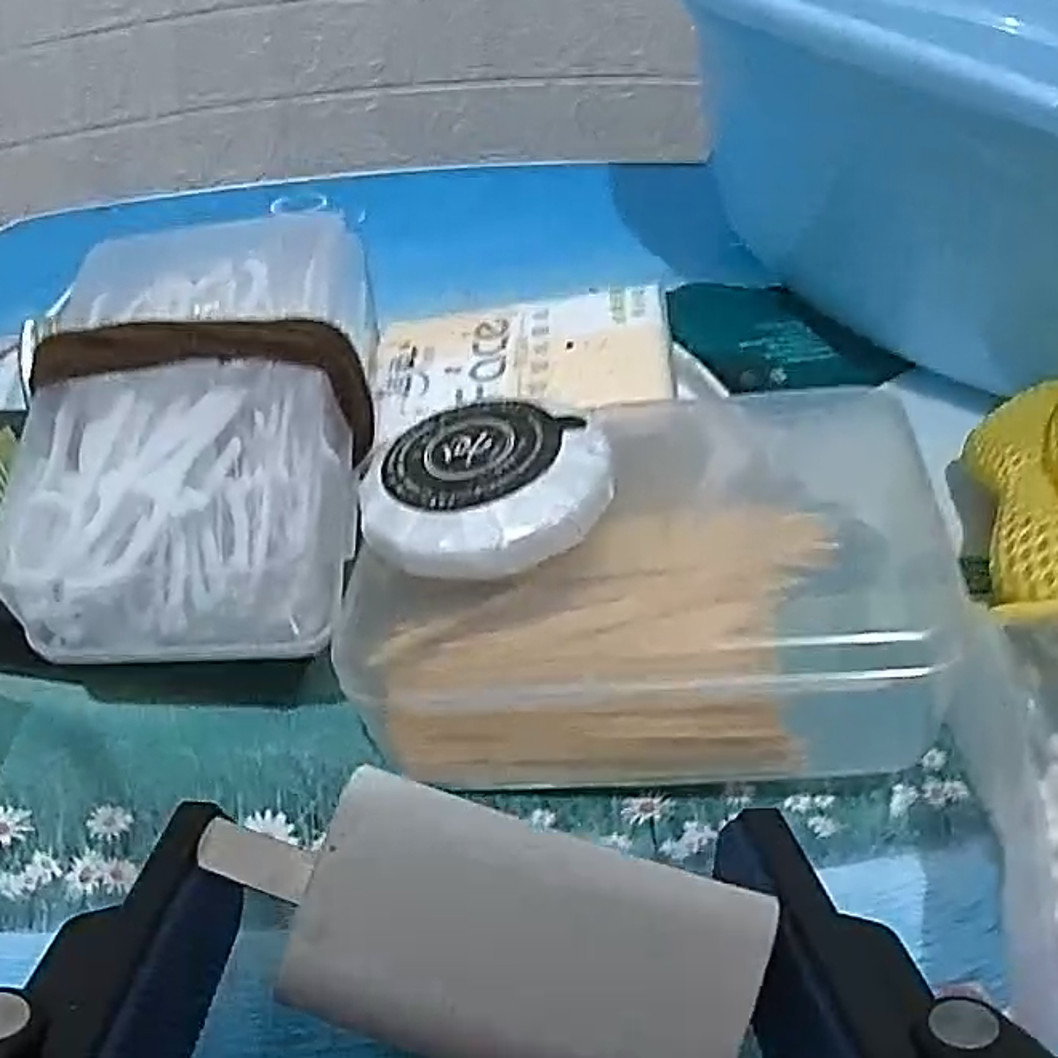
Pushing the white charger block at [480, 941] to the round soap moves it, in depth from the camera, farther
In this shot, the vertical image direction of the round soap with respect to the white charger block at [480, 941] is up.
